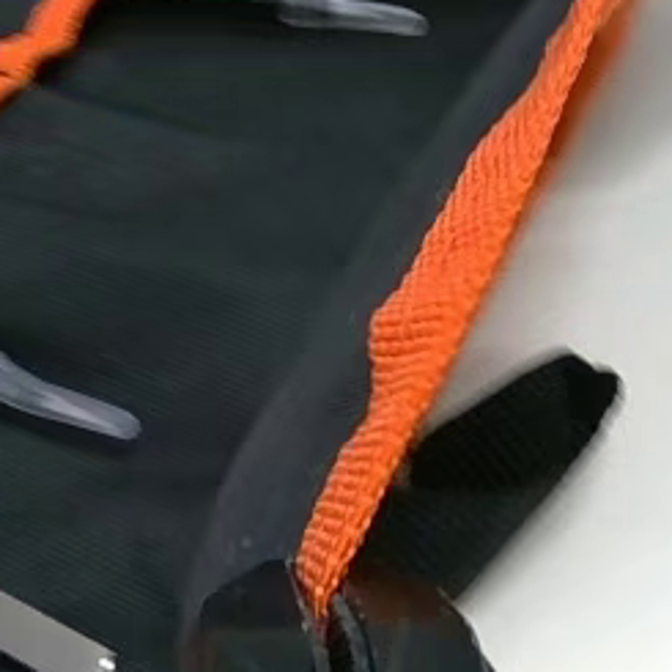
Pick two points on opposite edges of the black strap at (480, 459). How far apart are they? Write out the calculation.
Real span: about 1.6 cm
Edges: (441, 426), (537, 508)
Apparent span = sqrt((537 - 441)^2 + (508 - 426)^2) = 126 px
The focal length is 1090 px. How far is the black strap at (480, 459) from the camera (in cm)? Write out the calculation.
Depth = focal length * real span / apparent span = 1090 * 1.6 / 126 = 13.8 cm
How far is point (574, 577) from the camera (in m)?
0.13
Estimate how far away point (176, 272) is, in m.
0.16
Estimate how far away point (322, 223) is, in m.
0.16
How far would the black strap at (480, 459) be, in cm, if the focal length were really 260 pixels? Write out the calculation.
Depth = focal length * real span / apparent span = 260 * 1.6 / 126 = 3.3 cm
